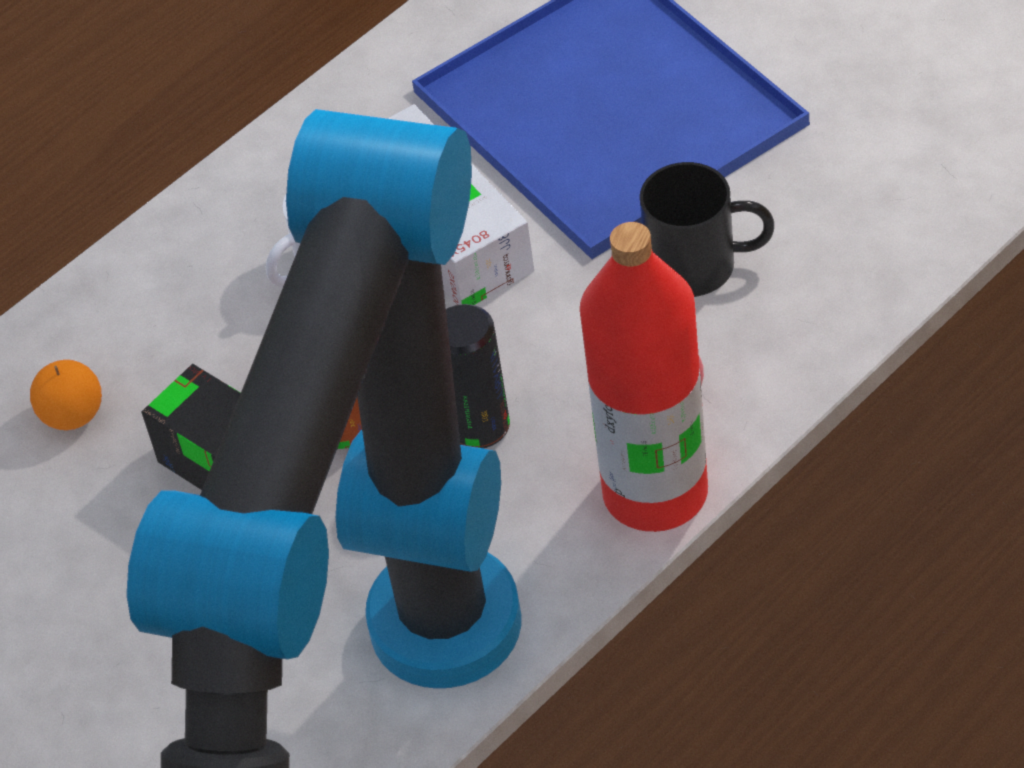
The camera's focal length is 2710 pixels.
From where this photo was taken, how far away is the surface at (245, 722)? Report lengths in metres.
1.71 m.
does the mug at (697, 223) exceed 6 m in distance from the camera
No.
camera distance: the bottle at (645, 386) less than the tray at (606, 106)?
Yes.
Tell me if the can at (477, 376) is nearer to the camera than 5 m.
Yes.
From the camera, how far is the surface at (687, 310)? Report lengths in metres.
2.04 m.
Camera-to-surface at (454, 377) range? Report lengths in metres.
2.21 m.
